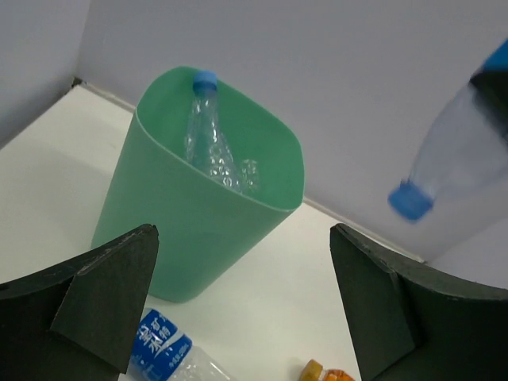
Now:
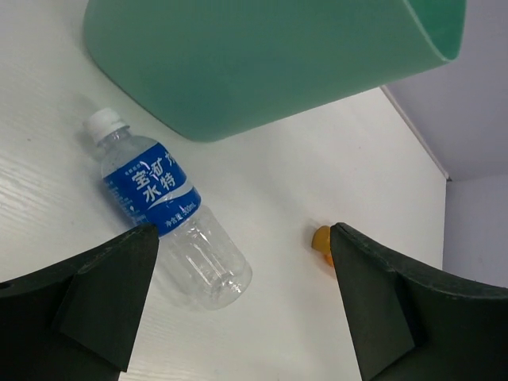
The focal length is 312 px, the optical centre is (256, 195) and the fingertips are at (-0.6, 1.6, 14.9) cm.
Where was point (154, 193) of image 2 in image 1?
[156, 344]
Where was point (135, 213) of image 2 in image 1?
[145, 365]
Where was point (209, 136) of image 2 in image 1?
[190, 294]
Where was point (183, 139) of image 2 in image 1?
[170, 303]
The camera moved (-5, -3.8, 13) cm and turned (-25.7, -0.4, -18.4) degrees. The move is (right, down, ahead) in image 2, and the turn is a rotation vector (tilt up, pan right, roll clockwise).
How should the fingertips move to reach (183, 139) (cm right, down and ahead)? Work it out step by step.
Same point in image 1: (170, 303)
Lens distortion: small, but there's too little parallax to triangulate reliably
Estimated depth ≈ 34.9 cm
Right of the camera = (x - centre x) · depth / focal length = (183 - 256) · 34.9 / 312 = -8.2 cm
Down from the camera = (y - centre y) · depth / focal length = (139 - 195) · 34.9 / 312 = -6.3 cm
From the fingertips = (right, down, depth) - fingertips = (-8.2, -6.3, 34.9) - (-0.6, 1.6, 14.9) = (-7.6, -7.9, 20.0) cm
Is that point where the fingertips would close? no
